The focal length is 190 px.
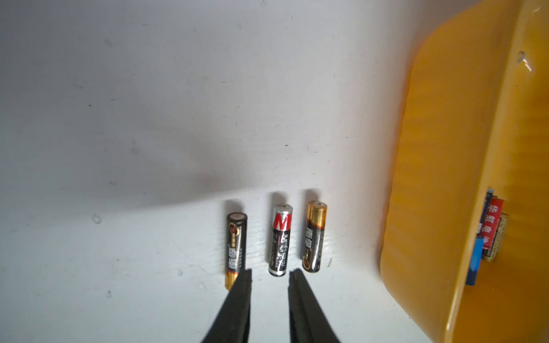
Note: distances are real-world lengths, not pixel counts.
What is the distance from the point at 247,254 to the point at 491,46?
0.176m

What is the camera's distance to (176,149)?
0.393ft

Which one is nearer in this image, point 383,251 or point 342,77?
point 342,77

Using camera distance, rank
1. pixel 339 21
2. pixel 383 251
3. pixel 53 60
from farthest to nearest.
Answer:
pixel 383 251 > pixel 339 21 > pixel 53 60

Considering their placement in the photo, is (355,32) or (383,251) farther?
(383,251)

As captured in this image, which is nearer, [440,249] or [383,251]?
[440,249]

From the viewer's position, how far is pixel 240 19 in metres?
0.117

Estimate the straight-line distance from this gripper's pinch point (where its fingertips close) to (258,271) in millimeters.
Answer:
58

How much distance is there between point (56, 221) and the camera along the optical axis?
0.362ft

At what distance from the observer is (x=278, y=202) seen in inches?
5.57

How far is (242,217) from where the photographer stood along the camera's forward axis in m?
0.127

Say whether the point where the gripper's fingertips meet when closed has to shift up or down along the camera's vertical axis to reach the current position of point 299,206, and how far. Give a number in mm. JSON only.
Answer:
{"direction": "up", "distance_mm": 23}

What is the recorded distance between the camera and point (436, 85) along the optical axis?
12.2cm

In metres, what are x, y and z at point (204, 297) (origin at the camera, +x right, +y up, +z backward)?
(-0.049, -0.088, -0.140)

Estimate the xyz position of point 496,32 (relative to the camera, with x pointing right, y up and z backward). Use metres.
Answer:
(0.107, 0.060, -0.091)

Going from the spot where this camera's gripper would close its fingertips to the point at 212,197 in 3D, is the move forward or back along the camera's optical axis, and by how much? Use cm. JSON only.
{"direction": "forward", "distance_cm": 3.4}

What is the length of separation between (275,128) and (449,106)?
0.343 ft

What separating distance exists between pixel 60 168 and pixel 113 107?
43 millimetres

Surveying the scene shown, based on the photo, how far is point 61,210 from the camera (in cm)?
11.0

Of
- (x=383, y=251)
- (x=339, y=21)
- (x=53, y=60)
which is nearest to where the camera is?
(x=53, y=60)

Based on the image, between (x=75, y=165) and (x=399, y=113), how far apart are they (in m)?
0.221

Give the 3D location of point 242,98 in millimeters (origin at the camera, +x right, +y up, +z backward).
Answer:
(-19, 42, -124)

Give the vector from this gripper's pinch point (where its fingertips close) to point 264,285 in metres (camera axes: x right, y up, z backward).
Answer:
(-0.006, -0.035, -0.055)

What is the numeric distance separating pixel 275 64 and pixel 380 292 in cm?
20.7

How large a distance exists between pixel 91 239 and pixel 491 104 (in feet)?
0.744

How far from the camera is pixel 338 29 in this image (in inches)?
5.17

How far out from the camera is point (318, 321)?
0.208 ft
